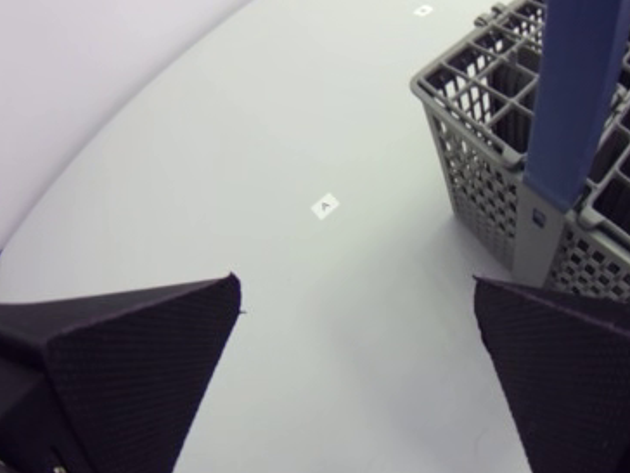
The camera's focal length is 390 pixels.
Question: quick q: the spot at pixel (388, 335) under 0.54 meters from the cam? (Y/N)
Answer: Y

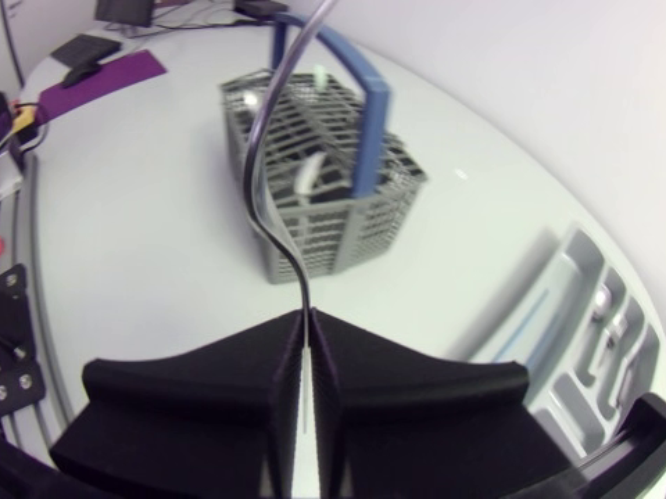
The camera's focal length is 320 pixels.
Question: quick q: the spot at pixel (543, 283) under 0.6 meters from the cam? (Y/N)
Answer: Y

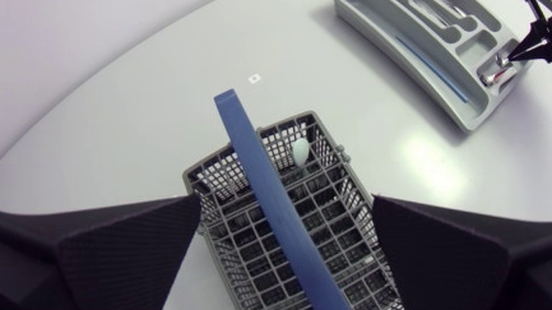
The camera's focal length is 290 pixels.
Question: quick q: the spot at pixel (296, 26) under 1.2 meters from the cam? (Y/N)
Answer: Y

